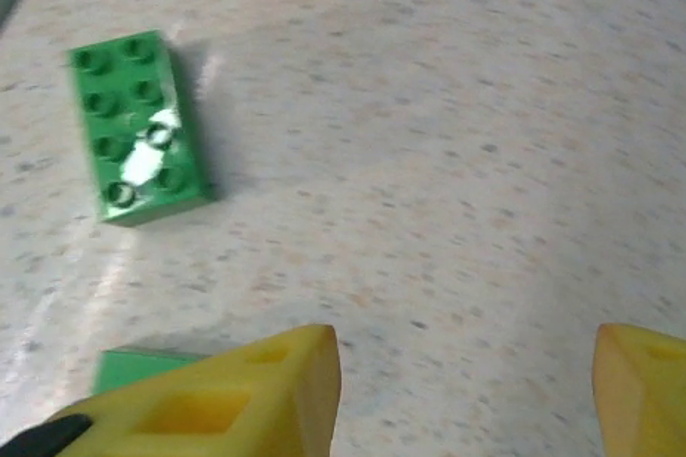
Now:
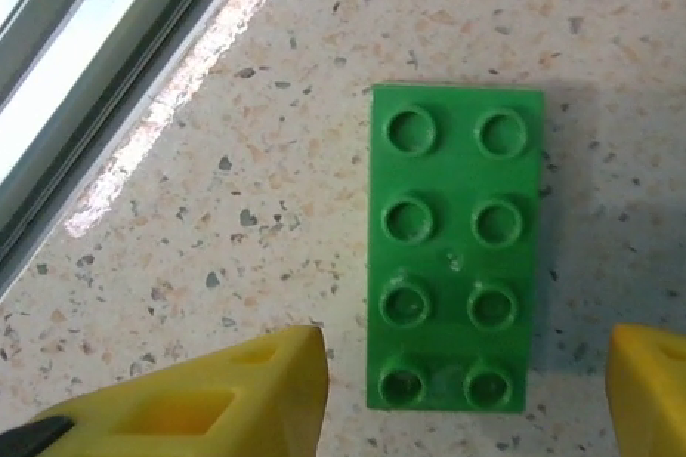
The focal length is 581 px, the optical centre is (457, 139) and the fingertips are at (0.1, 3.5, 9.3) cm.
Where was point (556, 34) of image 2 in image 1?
[181, 21]
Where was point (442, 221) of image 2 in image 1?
[120, 103]
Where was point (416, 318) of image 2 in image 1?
[114, 149]
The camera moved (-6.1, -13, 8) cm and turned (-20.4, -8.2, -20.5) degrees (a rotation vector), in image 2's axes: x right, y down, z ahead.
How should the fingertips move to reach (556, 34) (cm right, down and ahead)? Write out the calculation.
Same point in image 1: (181, 21)
Lens distortion: small
With the camera's turn undone = (181, 21) rotated by (20.4, 8.2, 20.5) degrees = (341, -297)
Disparity in y = -297 − 34 = -331 px
Pixels from centre = -297 − 139 = -436 px
Depth = (focal length × move down − pixels from centre × move ahead) ÷ disparity = (581 × (-13) − (-436) × 8) ÷ (-331) = (-7553 − (-3488)) ÷ (-331) = -4065 ÷ (-331) = 12.3 cm
Right of the camera = (x − centre x) × depth ÷ focal length = (556 − 457) × 12.3 ÷ 581 = 2.1 cm
Down from the camera = (y − centre y) × depth ÷ focal length = (34 − 139) × 12.3 ÷ 581 = -2.2 cm
Offset = (right, down, depth) − fingertips = (2.1, -2.2, 12.3) − (0.1, 3.5, 9.3) = (2.0, -5.7, 3.0) cm
Would closing now pinch that exact spot? no
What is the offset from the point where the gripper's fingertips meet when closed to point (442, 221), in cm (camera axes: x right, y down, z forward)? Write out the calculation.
Same point in image 1: (120, 103)
Lens distortion: small
With the camera's turn undone = (120, 103) rotated by (20.4, 8.2, 20.5) degrees = (261, -217)
Disparity in y = -217 − 221 = -438 px
Pixels from centre = -217 − 139 = -356 px
Depth = (focal length × move down − pixels from centre × move ahead) ÷ disparity = (581 × (-13) − (-356) × 8) ÷ (-438) = (-7553 − (-2848)) ÷ (-438) = -4705 ÷ (-438) = 10.7 cm
Right of the camera = (x − centre x) × depth ÷ focal length = (442 − 457) × 10.7 ÷ 581 = -0.3 cm
Down from the camera = (y − centre y) × depth ÷ focal length = (221 − 139) × 10.7 ÷ 581 = 1.5 cm
Offset = (right, down, depth) − fingertips = (-0.3, 1.5, 10.7) − (0.1, 3.5, 9.3) = (-0.4, -2.0, 1.4) cm
Would closing now pinch that exact spot? no
